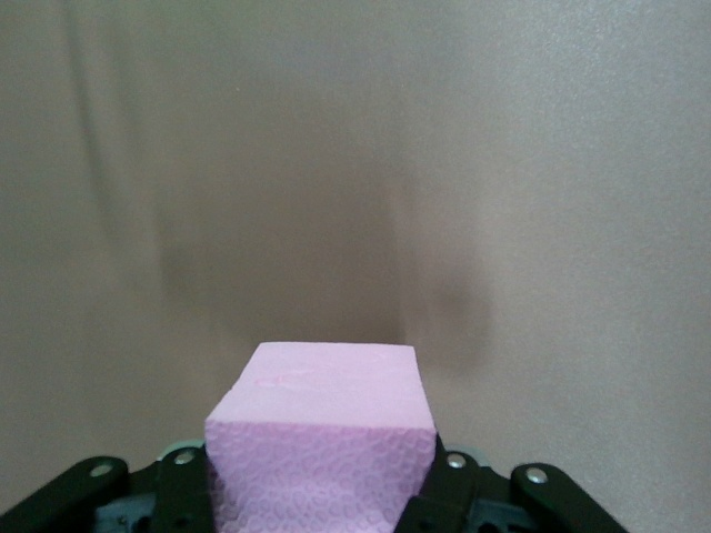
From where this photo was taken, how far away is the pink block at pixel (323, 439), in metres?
Approximately 0.105 metres.
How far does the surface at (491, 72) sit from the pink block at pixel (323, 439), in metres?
Approximately 0.142 metres.
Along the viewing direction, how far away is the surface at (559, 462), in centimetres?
Approximately 16.9 centimetres.
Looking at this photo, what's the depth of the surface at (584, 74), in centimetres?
Approximately 15.3 centimetres.
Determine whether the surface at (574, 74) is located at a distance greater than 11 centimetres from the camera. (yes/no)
Yes.
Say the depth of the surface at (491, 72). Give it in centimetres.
Approximately 16.1 centimetres.
